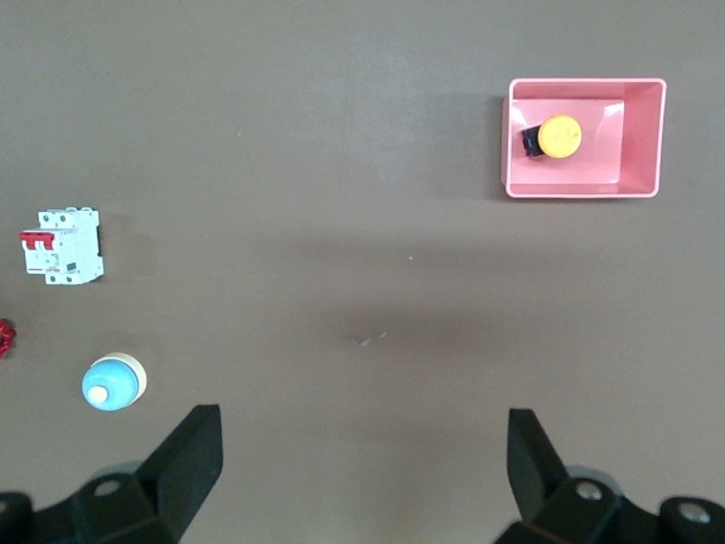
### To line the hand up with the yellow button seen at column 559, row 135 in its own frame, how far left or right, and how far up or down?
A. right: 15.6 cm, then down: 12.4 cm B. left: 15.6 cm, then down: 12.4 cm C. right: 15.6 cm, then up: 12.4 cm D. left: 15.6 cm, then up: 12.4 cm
C.

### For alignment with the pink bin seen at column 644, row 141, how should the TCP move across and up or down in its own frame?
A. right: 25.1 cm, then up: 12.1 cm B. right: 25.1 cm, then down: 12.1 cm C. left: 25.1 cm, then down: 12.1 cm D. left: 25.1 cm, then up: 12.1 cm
A.

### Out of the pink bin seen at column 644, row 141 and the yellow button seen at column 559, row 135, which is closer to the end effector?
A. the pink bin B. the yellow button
B.

